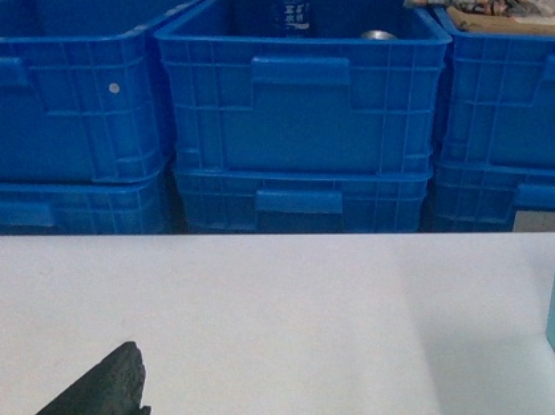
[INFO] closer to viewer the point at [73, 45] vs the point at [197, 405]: the point at [197, 405]
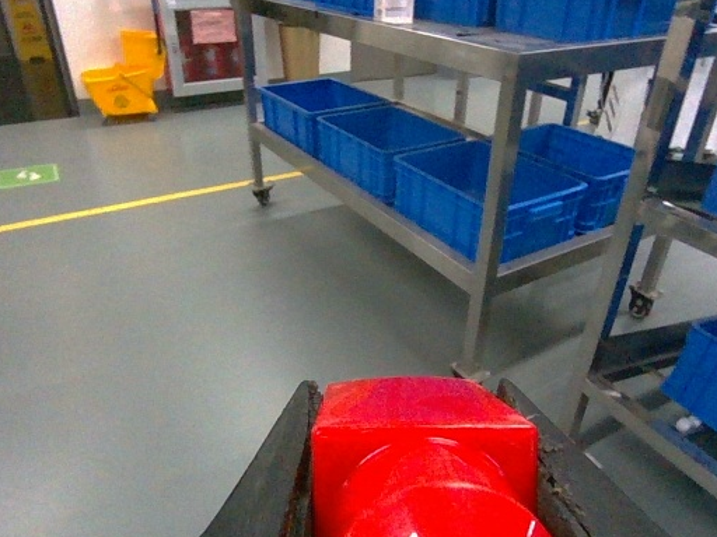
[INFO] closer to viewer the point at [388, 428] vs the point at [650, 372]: the point at [388, 428]
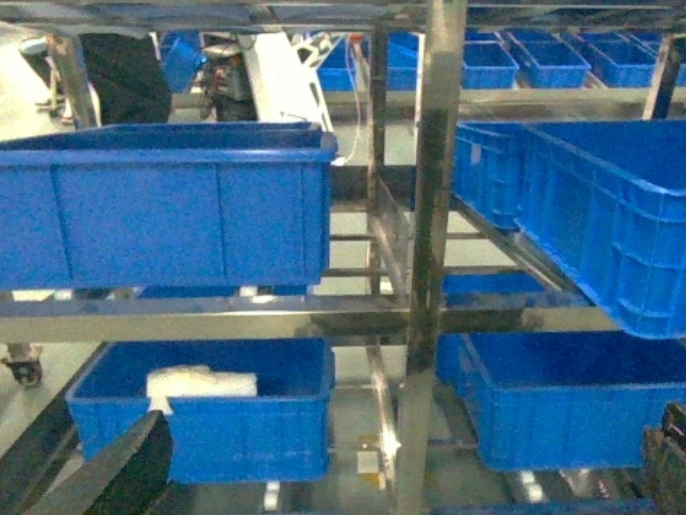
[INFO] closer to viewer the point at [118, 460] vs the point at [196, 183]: the point at [118, 460]
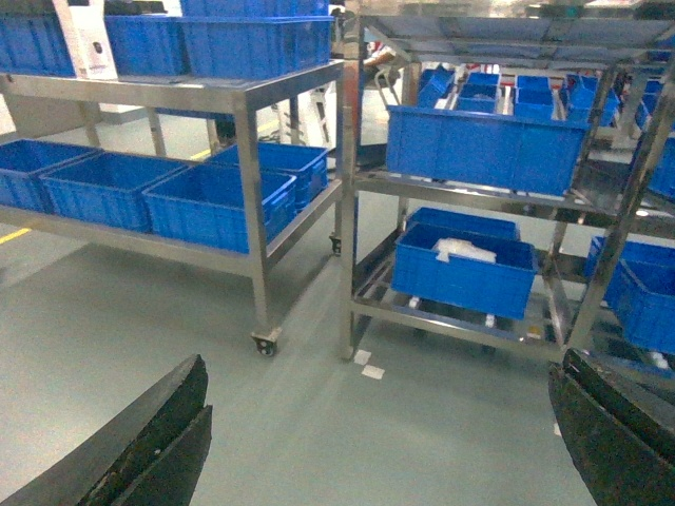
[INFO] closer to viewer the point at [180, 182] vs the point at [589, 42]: the point at [589, 42]
